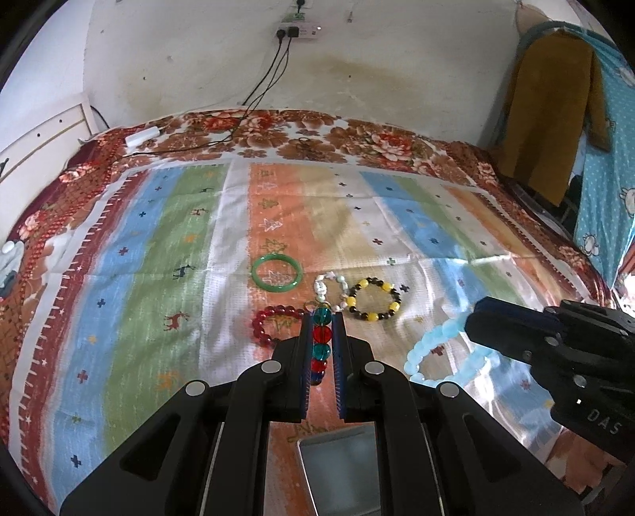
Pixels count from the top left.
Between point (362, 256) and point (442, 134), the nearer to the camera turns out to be point (362, 256).
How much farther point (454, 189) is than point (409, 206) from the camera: 0.222 m.
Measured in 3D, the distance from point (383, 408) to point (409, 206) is 0.596 m.
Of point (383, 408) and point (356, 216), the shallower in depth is point (383, 408).
